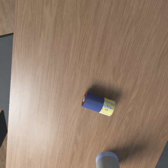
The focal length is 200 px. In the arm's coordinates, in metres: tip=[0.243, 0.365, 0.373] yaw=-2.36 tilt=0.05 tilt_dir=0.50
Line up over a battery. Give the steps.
Battery: at (98, 104)
Spot straight below the gripper: (84, 31)
Offset right in the image ≈ 0.027 m
Offset up in the image ≈ -0.136 m
Image right, in the arm's axes = (cos(yaw), sin(yaw)) = (cos(-2.36), sin(-2.36)) = (-0.710, -0.704)
Image up, in the arm's axes = (-sin(yaw), cos(yaw)) = (0.704, -0.710)
Move = offset right · image right + offset up · image up = 0.027 · (-0.710, -0.704) + (-0.136) · (0.704, -0.710) = (-0.115, 0.078) m
New position = tip + move = (0.243, 0.365) + (-0.115, 0.078) = (0.128, 0.443) m
Length of the move = √((-0.115)² + 0.078²) = 0.139 m
Lined up to begin with (within 0.02 m)? 0.139 ≥ 0.02, so no
